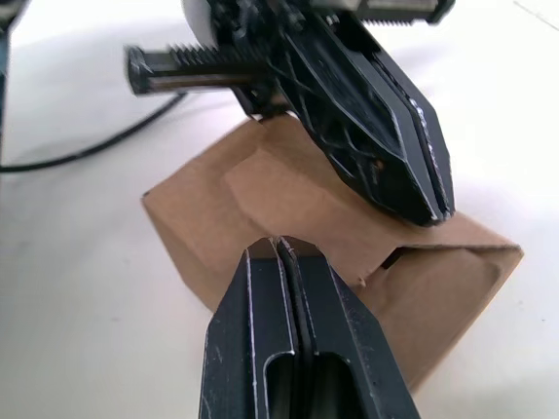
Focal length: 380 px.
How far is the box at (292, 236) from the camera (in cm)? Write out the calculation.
Actual size ~ 10.0 cm
Edge pixels: (178, 171), (462, 334)
Size in the image = sqrt((462 - 178)**2 + (334 - 171)**2) = 327 px
Distance = focal length * actual size / size in the image = 380 * 10.0 / 327 = 11.6 cm
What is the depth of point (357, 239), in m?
0.104
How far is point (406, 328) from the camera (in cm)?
9.5
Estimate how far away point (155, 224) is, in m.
0.138
